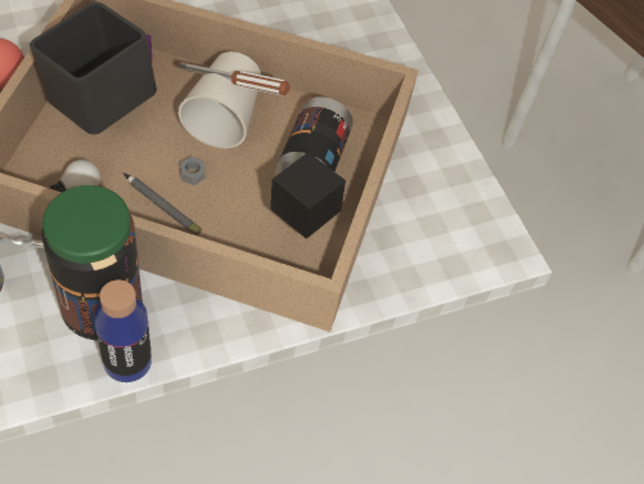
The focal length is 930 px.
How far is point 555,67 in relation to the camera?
2244 mm

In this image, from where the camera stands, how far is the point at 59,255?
769 mm

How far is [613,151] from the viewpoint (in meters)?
2.117

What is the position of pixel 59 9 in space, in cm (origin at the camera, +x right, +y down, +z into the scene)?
(-29.2, -25.9, 102.1)

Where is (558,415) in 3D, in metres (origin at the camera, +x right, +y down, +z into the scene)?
(0.430, 0.316, 1.743)

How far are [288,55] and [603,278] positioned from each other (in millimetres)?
1098

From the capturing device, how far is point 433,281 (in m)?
0.964

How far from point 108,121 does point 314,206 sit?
0.248 m

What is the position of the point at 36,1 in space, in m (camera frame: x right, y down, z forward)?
(-0.352, -0.296, 1.130)

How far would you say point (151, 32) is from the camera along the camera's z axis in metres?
1.080

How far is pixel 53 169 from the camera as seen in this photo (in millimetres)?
988

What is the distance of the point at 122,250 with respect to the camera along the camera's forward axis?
78.6 cm

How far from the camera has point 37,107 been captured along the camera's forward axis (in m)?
1.020

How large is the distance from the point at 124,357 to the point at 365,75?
0.423m

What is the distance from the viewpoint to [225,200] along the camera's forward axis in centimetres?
98.9
